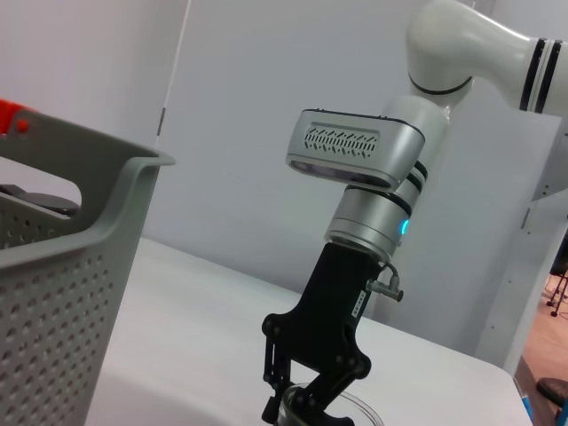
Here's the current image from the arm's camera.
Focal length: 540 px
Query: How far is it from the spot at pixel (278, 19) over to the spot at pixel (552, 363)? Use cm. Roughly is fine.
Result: That's roughly 302 cm.
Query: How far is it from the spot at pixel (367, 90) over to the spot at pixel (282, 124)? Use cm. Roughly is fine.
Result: That's roughly 13 cm.
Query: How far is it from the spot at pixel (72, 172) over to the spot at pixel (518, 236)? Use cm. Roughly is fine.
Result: That's roughly 70 cm.
